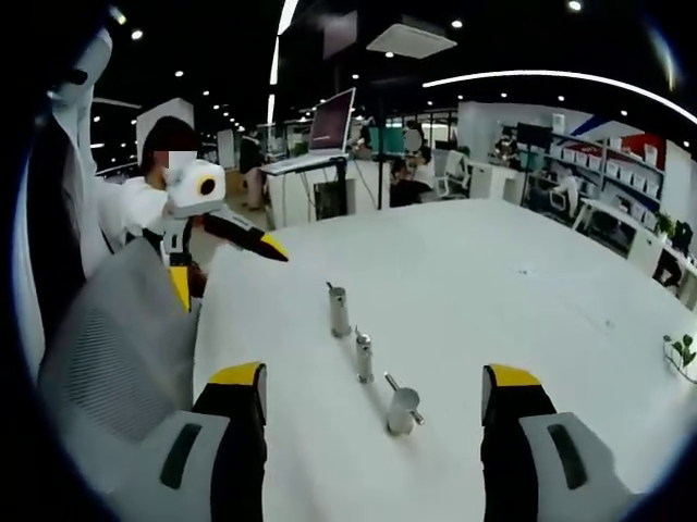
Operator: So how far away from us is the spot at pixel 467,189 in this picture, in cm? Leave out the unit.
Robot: 317.7
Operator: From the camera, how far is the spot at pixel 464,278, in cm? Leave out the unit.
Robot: 38.5
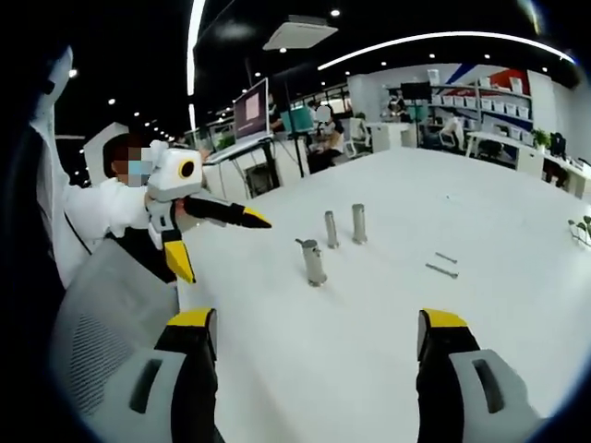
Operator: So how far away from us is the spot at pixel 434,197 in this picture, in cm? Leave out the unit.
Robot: 40.4
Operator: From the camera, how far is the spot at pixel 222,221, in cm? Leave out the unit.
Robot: 27.5
